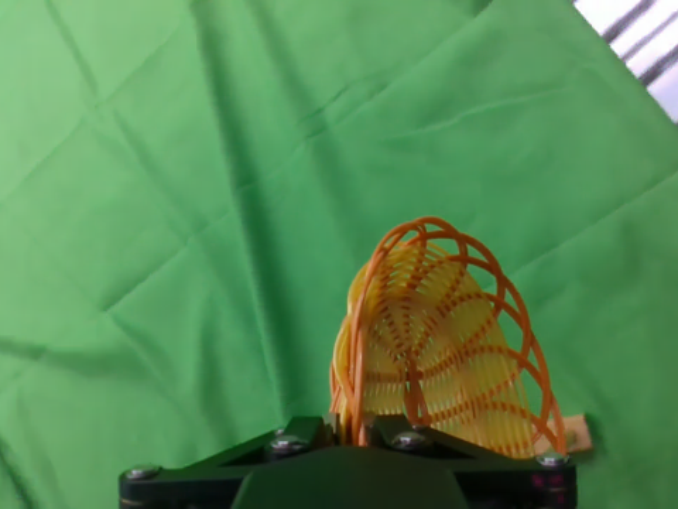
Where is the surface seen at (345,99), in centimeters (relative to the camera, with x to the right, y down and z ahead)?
(0.5, -12.8, 52.6)

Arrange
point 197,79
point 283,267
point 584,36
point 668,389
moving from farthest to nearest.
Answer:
1. point 197,79
2. point 283,267
3. point 584,36
4. point 668,389

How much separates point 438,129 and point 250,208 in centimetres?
17.9

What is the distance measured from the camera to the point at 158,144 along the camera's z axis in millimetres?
611

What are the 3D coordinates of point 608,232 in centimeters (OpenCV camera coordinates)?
(18.3, -1.5, 43.1)

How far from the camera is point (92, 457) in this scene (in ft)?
2.033

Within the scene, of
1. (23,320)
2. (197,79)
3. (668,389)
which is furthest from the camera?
(23,320)

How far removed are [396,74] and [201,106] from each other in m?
0.192

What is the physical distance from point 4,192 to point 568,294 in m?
0.589

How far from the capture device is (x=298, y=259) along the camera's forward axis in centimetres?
53.7

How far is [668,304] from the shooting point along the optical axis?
0.412m

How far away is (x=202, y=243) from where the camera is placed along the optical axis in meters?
0.582

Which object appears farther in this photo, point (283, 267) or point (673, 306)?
point (283, 267)

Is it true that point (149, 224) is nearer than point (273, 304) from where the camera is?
No

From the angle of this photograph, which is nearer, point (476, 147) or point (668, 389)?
point (668, 389)

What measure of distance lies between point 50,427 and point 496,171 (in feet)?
1.635

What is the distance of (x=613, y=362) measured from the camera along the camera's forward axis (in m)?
0.425

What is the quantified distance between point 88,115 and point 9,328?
0.239m

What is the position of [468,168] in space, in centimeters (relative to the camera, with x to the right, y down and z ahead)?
(9.7, -6.4, 47.7)

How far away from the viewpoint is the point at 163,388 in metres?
0.590

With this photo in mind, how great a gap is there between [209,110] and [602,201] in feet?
1.143

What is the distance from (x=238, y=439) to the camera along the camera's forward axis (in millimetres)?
551

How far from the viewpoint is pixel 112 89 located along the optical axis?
2.105ft
